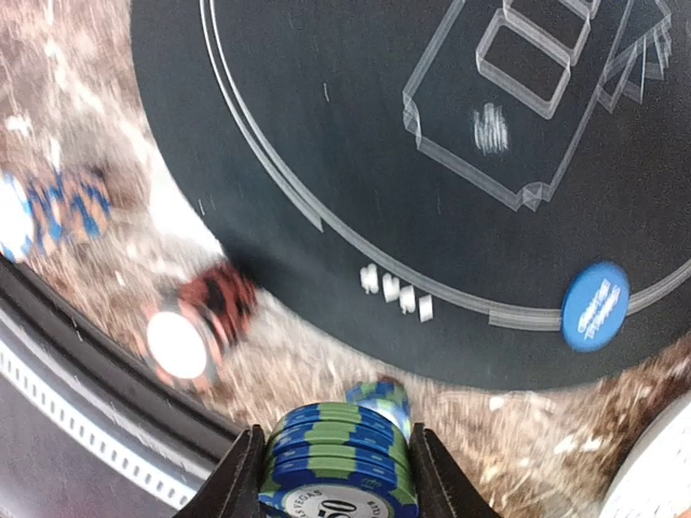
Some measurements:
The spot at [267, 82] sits 160 mm from the camera.
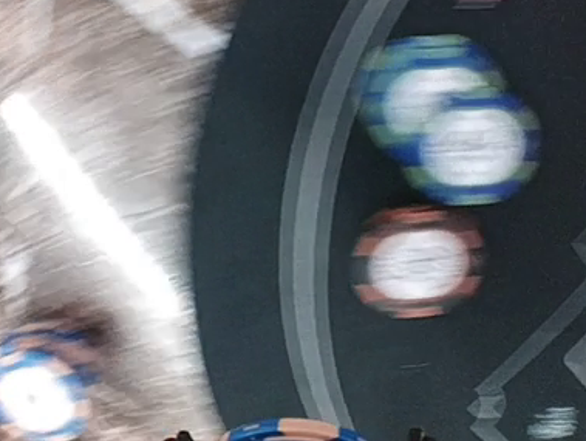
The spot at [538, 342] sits 204 mm from the camera.
